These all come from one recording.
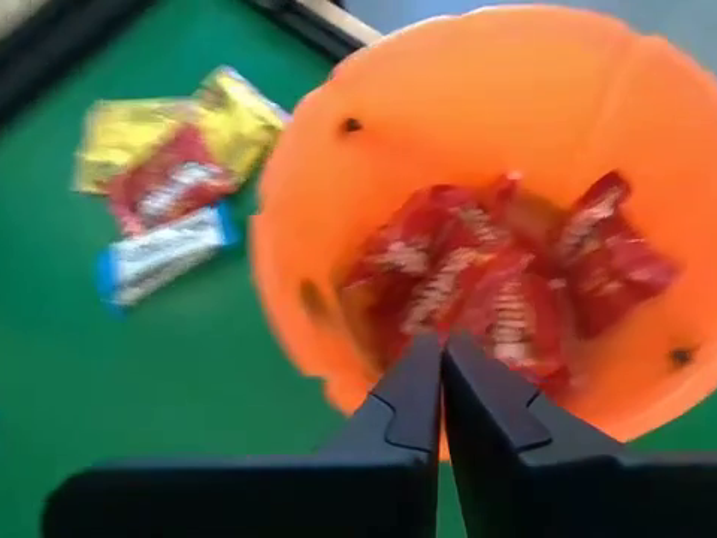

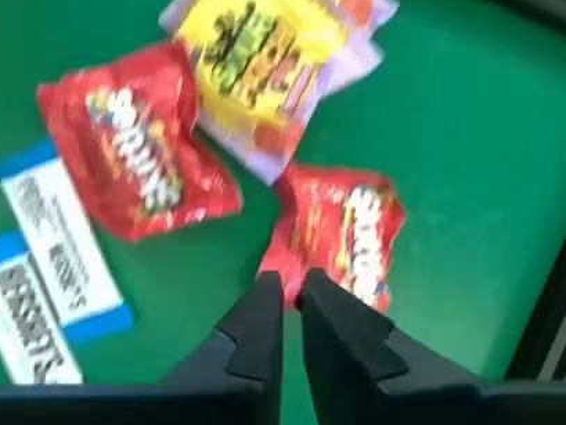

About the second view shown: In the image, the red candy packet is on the left.
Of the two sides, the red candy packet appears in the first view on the left.
